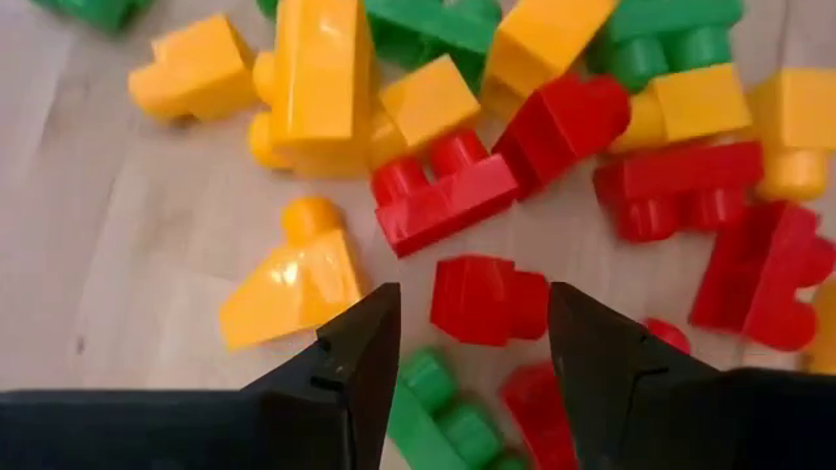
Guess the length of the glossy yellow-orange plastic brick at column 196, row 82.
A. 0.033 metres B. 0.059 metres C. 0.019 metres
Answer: B
